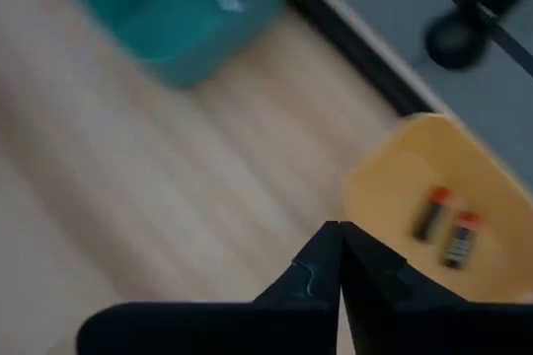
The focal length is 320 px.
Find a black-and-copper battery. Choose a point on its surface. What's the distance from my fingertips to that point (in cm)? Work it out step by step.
Where the fingertips would meet: at (334, 234), depth ≈ 10.9 cm
Black-and-copper battery: at (467, 223), depth ≈ 26.1 cm
Ahead = object depth − fingertip depth = 26.1 − 10.9 = 15.2 cm
Right of the fingertips ≈ 12.3 cm
Down from the fingertips ≈ 1.7 cm
Distance = √(ahead² + right² + down²) = √(15.2² + 12.3² + 1.7²) = 19.6 cm
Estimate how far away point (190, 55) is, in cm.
22.8
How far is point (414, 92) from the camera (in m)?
0.281
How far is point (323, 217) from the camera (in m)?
0.266
